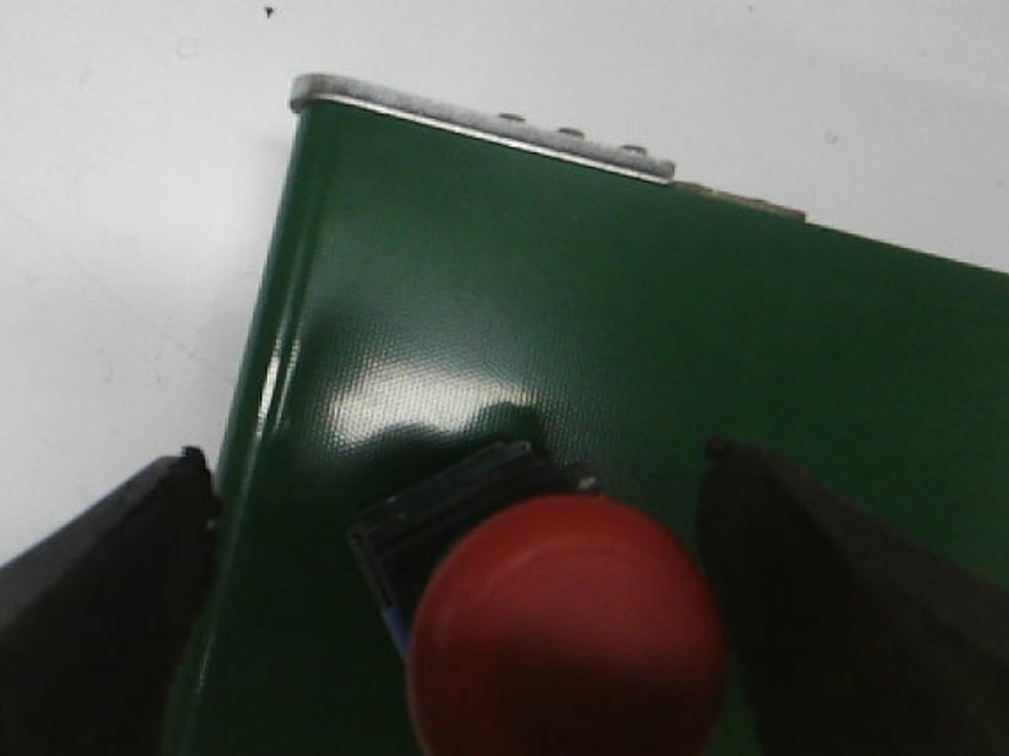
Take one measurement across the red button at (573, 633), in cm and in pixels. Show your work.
True size: about 3.3 cm
Edges: (413, 633), (723, 633)
Apparent size = 723 - 413 = 310 px
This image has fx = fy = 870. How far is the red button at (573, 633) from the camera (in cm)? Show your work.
Depth = focal length * true size / apparent size = 870 * 3.3 / 310 = 9.3 cm
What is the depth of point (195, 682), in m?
0.164
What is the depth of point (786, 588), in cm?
9.7
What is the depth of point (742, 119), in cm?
26.4
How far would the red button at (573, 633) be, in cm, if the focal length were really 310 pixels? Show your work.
Depth = focal length * true size / apparent size = 310 * 3.3 / 310 = 3.3 cm
